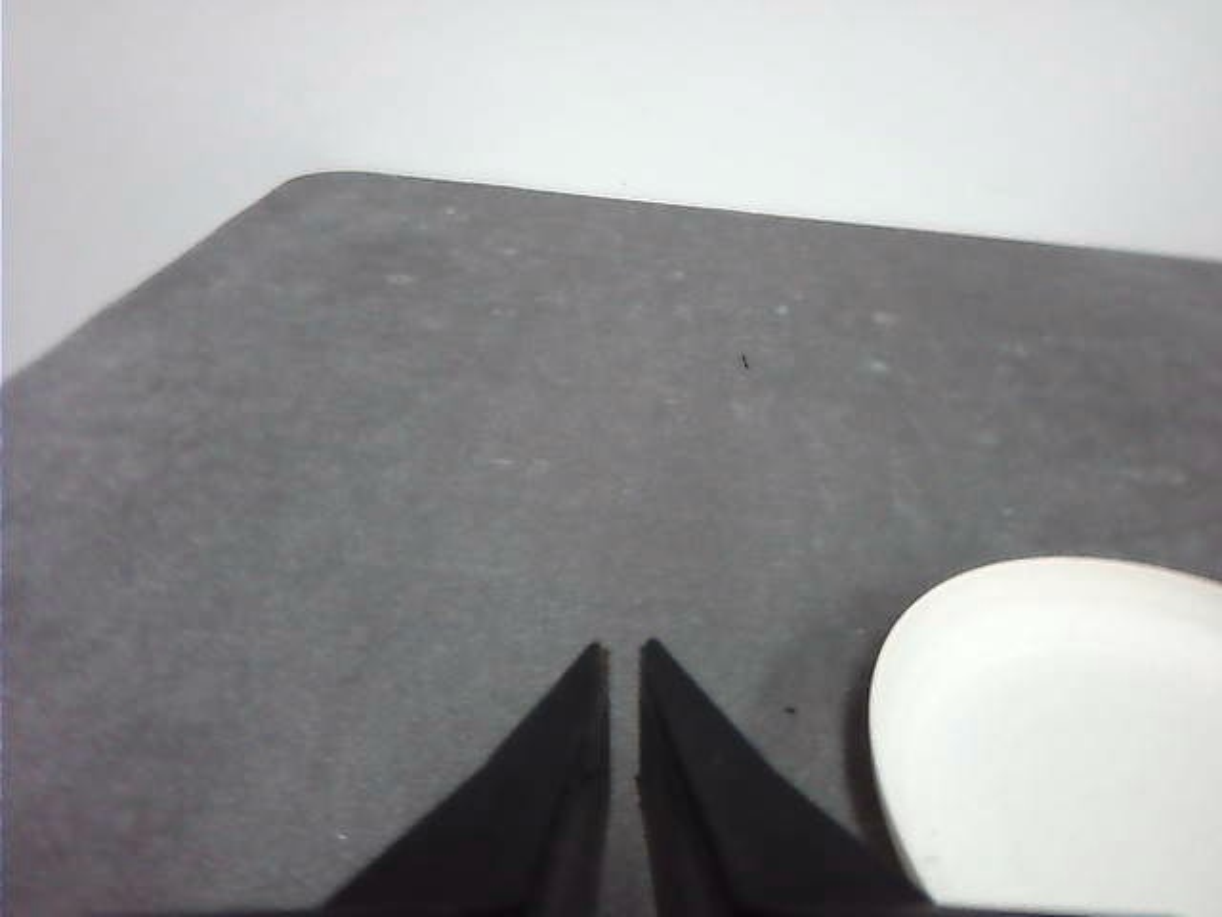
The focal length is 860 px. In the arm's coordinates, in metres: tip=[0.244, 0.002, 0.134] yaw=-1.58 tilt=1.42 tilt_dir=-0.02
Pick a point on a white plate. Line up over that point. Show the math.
White plate: at (1060, 734)
Spot straight below the gripper: below the picture
Error right in the picture ≈ 0.148 m
Error up in the picture ≈ 0.106 m
Picture right, in the arm's axes = (cos(yaw), sin(yaw)) = (cos(-1.58), sin(-1.58)) = (-0.009, -1.000)
Picture up, in the arm's axes = (-sin(yaw), cos(yaw)) = (1.000, -0.009)
Move = error right · picture right + error up · picture up = 0.148 · (-0.009, -1.000) + 0.106 · (1.000, -0.009) = (0.105, -0.149) m
New position = tip + move = (0.244, 0.002) + (0.105, -0.149) = (0.349, -0.147) m
Length of the move = √(0.105² + (-0.149)²) = 0.182 m
Lined up to begin with (within 0.02 m)? 0.182 ≥ 0.02, so no
